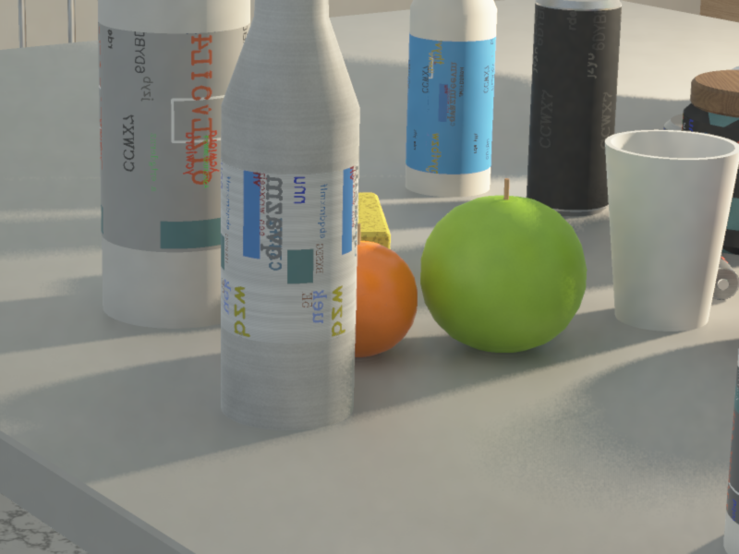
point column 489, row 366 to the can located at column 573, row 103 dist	30.2cm.
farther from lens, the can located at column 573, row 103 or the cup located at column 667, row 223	The can.
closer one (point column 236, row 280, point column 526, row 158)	Point column 236, row 280.
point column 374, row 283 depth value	94.2cm.
